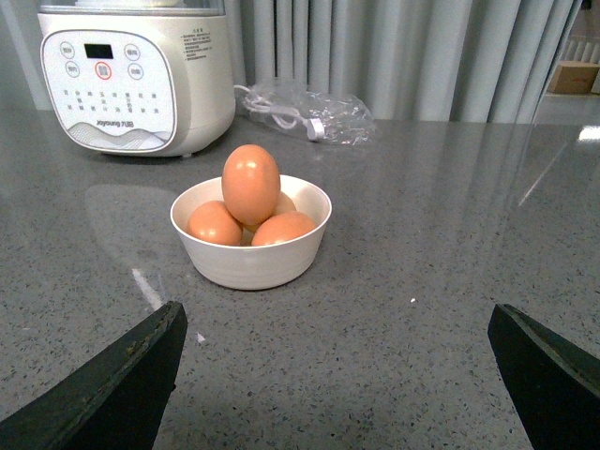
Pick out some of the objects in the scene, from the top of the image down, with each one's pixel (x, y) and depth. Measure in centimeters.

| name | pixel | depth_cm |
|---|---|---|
| white kitchen appliance | [146, 78] | 40.5 |
| clear plastic bag | [289, 107] | 60.6 |
| brown egg | [250, 185] | 26.0 |
| brown egg | [285, 203] | 30.4 |
| brown egg | [212, 222] | 27.4 |
| brown egg | [286, 226] | 26.3 |
| white bowl | [251, 267] | 24.6 |

